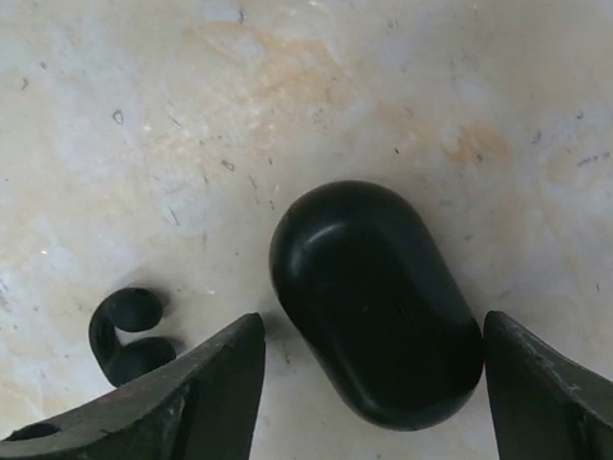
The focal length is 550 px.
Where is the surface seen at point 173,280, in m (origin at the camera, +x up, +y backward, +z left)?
(-0.014, -0.154, 0.035)

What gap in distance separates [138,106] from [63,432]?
0.087 meters

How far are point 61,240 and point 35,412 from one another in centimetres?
5.3

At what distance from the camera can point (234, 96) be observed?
0.140 meters

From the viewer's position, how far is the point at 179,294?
0.155m

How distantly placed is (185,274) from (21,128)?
2.09 inches

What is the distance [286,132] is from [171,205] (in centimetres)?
3.5

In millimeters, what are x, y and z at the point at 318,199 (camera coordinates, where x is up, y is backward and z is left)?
(7, -129, -3)

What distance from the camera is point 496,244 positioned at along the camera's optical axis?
142 millimetres

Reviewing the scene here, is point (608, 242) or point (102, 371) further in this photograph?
point (102, 371)

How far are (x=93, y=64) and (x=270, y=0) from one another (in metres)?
0.045

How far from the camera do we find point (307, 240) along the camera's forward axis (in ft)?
0.416

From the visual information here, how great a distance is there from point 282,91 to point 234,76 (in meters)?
0.012

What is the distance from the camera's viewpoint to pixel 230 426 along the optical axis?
115 mm

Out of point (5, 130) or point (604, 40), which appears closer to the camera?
point (604, 40)

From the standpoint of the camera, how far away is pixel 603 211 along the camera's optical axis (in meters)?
0.136

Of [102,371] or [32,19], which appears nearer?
[32,19]

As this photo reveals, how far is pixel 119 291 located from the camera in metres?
0.150

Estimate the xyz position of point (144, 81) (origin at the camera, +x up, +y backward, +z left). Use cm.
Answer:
(3.6, -14.2, 3.8)

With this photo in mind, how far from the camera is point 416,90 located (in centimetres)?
13.5

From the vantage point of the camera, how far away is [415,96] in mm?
135
